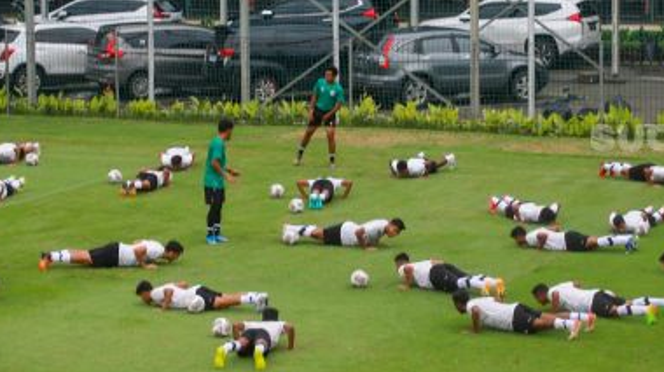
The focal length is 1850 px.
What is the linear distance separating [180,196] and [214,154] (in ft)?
12.3

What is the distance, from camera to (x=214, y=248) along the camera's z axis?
79.2ft

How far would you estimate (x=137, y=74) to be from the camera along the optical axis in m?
38.4

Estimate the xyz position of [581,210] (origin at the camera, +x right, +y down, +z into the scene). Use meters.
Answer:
(3.55, 0.35, 26.55)

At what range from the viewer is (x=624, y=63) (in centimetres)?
3642

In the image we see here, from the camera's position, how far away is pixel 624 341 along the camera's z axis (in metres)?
19.0

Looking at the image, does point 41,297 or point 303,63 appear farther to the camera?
point 303,63

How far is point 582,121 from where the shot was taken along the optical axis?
34092 mm

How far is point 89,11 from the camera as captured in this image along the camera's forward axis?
135 ft

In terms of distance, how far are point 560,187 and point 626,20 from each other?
30.2 ft

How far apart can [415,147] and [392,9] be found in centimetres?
465

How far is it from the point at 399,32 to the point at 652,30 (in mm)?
4974

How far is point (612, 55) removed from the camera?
1434 inches

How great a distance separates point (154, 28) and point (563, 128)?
9.13m

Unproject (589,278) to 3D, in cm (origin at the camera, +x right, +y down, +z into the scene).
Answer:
(305, 109, 2201)

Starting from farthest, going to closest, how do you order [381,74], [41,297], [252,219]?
[381,74]
[252,219]
[41,297]

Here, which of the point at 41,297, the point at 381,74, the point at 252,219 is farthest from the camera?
the point at 381,74

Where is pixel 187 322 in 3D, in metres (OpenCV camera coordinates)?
(-1.56, 1.47, 20.07)

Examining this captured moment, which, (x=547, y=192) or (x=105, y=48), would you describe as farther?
(x=105, y=48)

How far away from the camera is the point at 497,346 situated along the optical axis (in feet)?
61.8

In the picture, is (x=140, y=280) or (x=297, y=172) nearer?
(x=140, y=280)

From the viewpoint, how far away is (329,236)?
24.2 metres

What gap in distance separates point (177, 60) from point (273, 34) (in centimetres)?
219
